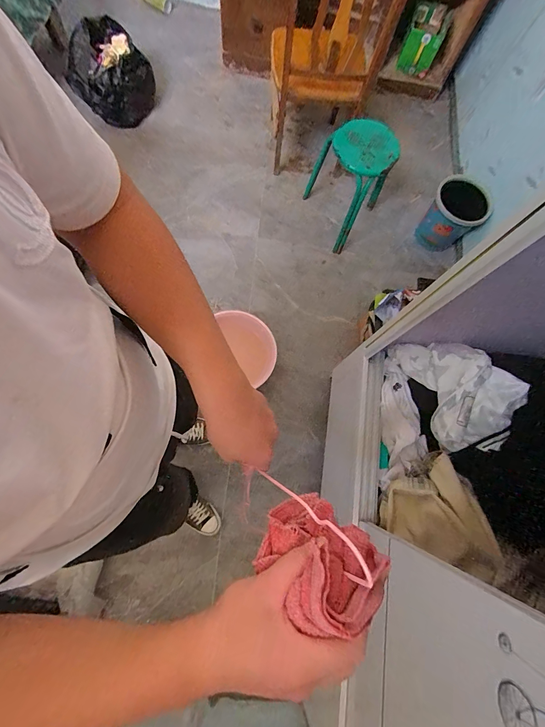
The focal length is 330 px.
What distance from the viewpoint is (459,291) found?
61.4 cm

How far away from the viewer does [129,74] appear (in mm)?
1526

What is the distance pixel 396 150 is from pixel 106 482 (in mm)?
1408

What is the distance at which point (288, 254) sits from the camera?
61.85 inches

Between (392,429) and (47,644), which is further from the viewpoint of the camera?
(392,429)

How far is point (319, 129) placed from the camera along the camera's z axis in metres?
1.568

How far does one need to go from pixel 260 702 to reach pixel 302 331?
4.307 feet

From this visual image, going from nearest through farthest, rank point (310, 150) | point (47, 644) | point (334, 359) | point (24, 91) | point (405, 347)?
point (24, 91) → point (47, 644) → point (405, 347) → point (334, 359) → point (310, 150)

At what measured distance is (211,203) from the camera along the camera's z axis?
1632 millimetres

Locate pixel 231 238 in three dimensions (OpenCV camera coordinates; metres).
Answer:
(-0.199, -0.606, 1.580)

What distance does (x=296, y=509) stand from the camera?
0.352 metres

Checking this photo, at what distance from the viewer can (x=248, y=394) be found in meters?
0.398

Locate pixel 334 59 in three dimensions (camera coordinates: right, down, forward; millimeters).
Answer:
(234, -1150, 1236)

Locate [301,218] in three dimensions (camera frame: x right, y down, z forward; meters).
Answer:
(0.143, -0.721, 1.626)

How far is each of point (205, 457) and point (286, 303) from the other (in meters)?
0.771

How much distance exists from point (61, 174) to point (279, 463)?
127.7cm

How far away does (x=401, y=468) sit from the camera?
3.112ft

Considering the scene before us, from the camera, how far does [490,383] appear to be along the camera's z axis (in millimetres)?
840

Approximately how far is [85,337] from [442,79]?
2327 mm

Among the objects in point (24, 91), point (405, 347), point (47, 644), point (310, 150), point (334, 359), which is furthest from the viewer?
point (310, 150)

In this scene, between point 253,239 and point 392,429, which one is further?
point 253,239

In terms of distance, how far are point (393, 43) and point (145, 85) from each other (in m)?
1.234
